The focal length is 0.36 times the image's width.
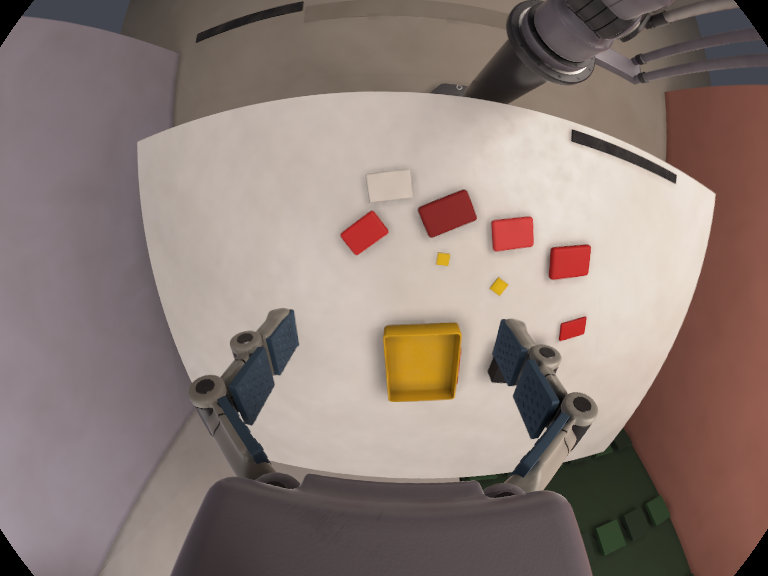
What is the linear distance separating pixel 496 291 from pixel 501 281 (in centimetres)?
2.7

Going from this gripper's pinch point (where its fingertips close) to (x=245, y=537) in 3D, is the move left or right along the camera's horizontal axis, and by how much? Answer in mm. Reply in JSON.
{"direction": "left", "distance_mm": 30}

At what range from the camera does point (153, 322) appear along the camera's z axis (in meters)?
1.158

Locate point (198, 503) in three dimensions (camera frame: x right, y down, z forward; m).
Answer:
(-0.968, 1.124, 0.869)

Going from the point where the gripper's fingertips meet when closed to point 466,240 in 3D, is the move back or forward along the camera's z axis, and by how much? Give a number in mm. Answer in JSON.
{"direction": "forward", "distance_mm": 421}

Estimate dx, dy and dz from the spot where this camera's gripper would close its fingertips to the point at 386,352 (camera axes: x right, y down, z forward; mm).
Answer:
(-1, 129, 496)

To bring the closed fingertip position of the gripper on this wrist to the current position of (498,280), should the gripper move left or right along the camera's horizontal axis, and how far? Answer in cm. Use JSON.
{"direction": "right", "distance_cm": 25.4}

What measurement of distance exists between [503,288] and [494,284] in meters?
0.026

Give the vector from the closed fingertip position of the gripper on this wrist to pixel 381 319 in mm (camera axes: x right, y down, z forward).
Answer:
(-13, 52, 509)

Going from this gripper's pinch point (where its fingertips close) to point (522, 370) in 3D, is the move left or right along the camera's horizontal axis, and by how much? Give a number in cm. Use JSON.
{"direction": "right", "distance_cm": 5.7}

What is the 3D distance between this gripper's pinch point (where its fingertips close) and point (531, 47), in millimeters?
465

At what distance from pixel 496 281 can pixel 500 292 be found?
0.031 m

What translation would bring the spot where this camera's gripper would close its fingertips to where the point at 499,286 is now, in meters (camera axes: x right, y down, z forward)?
(0.259, -0.027, 0.452)

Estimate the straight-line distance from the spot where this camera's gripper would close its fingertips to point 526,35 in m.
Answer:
0.470

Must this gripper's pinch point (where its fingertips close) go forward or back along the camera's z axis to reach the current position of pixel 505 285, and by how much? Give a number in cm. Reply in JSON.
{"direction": "forward", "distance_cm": 45.0}

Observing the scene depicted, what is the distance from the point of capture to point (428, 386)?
2.351 feet

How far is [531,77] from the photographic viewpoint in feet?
1.126

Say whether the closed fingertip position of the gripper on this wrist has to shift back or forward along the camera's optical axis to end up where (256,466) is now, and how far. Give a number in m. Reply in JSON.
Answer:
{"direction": "back", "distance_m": 0.078}

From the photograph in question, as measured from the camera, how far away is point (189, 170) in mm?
517

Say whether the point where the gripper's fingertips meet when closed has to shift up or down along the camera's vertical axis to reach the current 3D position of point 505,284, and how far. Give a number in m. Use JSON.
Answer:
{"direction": "up", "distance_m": 0.031}
